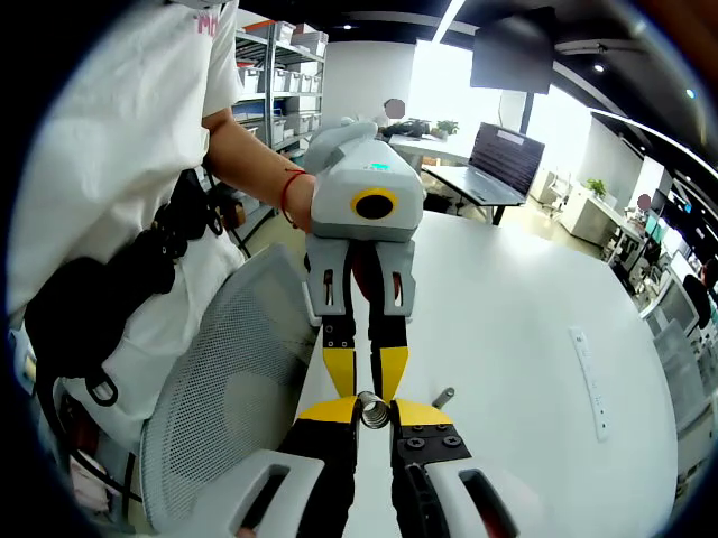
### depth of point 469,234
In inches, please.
26.4 in.

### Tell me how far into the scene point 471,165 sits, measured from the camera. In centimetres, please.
88.3 cm.

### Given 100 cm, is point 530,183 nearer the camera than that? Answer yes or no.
Yes.

